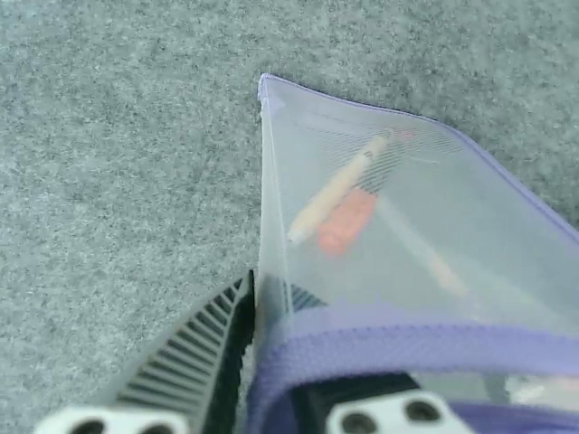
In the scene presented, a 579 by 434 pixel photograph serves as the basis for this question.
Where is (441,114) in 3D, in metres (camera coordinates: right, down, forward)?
(0.104, -0.070, 0.278)

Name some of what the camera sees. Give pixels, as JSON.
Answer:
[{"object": "pouch", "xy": [407, 245]}]

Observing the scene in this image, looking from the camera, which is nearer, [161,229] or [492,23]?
[161,229]

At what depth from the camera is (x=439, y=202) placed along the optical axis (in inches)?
10.08

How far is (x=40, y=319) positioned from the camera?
0.830 ft

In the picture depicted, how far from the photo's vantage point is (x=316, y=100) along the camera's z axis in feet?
0.85

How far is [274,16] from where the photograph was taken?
265 millimetres

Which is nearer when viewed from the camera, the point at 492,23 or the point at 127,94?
the point at 127,94

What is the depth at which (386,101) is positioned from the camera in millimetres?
272

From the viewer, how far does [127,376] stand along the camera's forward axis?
3.35 inches

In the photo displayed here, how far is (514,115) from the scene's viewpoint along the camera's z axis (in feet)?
0.93

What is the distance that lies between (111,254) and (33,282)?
0.05 m

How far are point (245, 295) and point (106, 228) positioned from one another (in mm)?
168

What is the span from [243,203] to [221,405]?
186 mm

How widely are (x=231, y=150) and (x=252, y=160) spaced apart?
0.050 ft

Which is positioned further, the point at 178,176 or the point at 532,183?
the point at 532,183

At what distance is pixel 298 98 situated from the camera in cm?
26.1

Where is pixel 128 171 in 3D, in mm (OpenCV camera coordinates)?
(-100, -29, 257)
